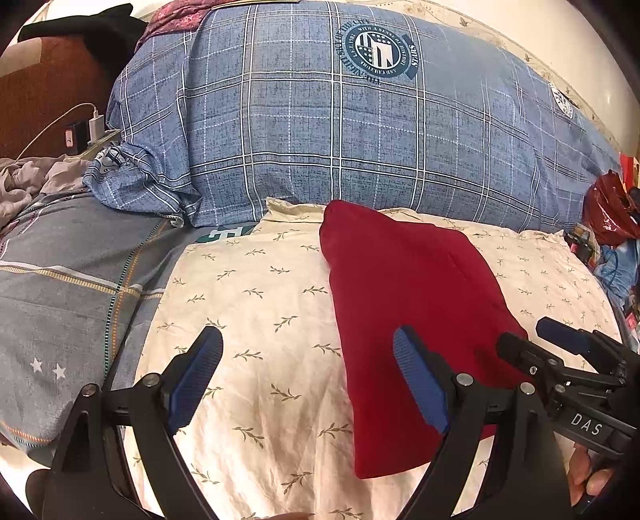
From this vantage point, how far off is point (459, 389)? Estimated at 6 cm.
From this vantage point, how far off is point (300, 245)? Estimated at 33 cm.
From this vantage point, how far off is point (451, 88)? Estimated at 31 cm.
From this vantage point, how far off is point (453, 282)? Estimated at 20 cm.
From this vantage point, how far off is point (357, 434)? Estimated at 13 cm.
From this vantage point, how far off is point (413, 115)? Estimated at 34 cm.
